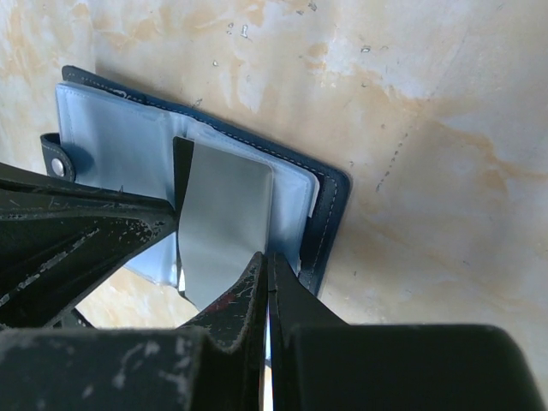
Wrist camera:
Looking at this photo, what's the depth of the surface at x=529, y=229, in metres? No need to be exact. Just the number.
0.10
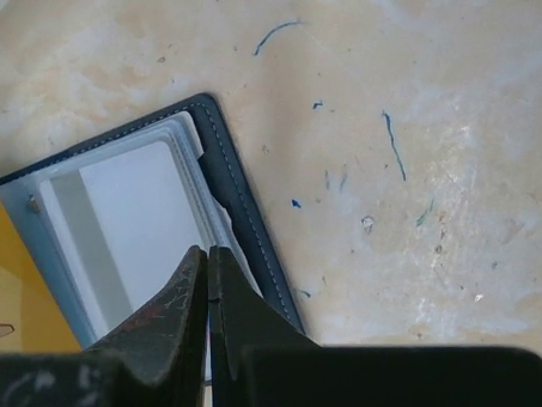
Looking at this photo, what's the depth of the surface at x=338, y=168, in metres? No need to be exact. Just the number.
0.18
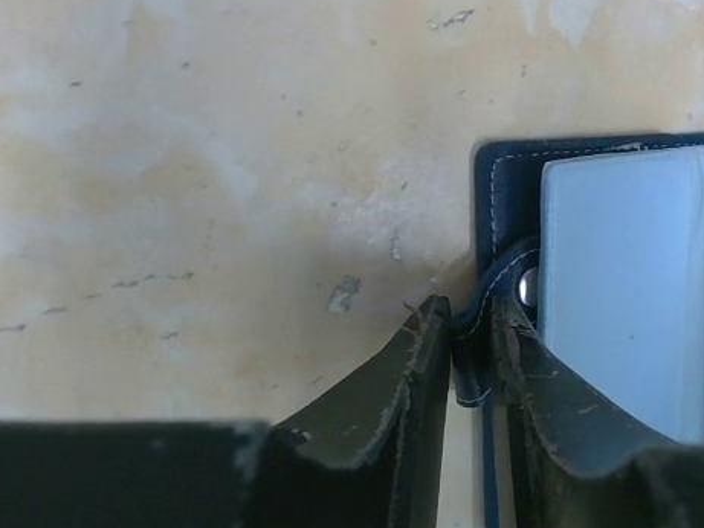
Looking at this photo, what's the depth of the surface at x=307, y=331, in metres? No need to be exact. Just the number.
0.14
